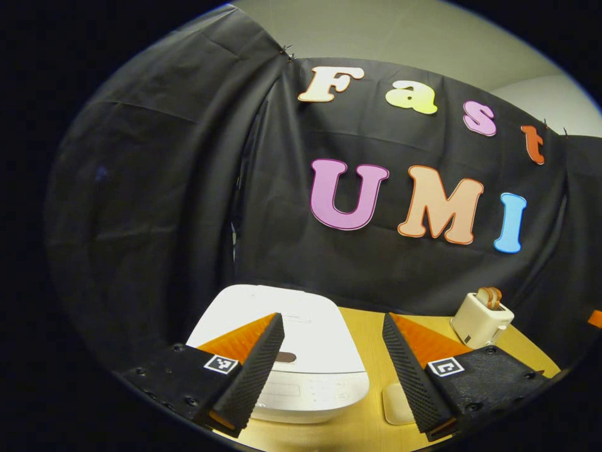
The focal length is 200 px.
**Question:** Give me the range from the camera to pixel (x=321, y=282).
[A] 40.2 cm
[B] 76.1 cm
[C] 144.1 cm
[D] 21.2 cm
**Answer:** [B] 76.1 cm

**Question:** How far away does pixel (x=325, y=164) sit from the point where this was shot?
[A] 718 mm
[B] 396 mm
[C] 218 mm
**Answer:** [A] 718 mm

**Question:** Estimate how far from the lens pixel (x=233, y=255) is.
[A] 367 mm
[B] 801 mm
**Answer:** [B] 801 mm

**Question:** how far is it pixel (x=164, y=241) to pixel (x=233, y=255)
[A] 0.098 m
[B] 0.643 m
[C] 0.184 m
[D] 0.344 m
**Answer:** [D] 0.344 m

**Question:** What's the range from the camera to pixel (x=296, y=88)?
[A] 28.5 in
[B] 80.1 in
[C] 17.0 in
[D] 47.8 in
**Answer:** [A] 28.5 in

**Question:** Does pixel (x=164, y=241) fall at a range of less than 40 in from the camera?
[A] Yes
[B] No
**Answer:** [A] Yes

